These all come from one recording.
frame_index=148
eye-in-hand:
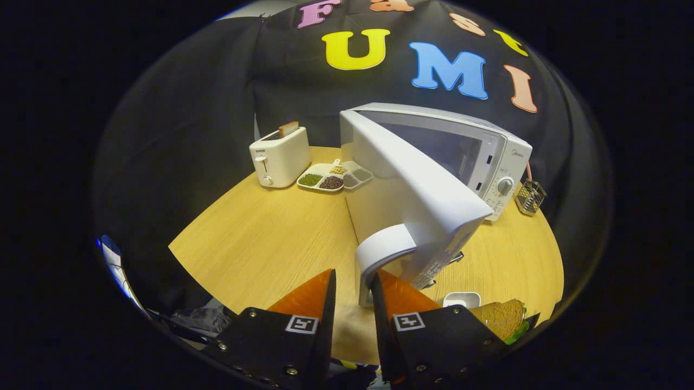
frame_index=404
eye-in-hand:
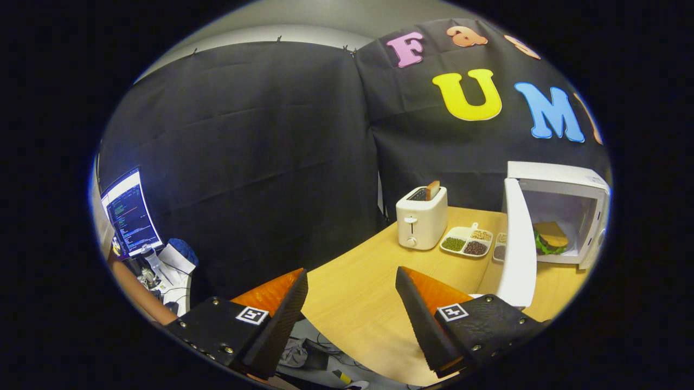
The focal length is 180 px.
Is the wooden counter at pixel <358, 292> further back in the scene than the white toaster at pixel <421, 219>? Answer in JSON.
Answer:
{"value": false}
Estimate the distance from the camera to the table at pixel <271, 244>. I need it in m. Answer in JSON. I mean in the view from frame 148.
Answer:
{"value_m": 0.337}
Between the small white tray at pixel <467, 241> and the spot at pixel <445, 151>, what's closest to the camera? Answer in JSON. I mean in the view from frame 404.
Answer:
{"value": "small white tray at pixel <467, 241>"}
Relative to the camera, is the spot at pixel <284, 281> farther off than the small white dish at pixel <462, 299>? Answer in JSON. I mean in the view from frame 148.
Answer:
{"value": true}
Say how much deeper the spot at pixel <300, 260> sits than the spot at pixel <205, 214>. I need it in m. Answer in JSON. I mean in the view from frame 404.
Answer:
{"value_m": 0.282}
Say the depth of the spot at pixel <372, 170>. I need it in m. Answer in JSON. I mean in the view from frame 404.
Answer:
{"value_m": 1.014}
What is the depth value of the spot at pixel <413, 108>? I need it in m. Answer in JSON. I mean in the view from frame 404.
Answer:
{"value_m": 0.771}
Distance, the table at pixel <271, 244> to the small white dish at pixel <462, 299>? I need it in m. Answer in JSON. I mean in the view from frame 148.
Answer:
{"value_m": 0.380}
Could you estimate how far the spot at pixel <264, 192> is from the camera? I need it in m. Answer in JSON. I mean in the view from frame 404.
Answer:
{"value_m": 0.683}
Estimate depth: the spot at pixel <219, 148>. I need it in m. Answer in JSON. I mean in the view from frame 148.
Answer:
{"value_m": 0.681}
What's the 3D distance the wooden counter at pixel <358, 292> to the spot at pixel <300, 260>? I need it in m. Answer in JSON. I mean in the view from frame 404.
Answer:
{"value_m": 0.534}
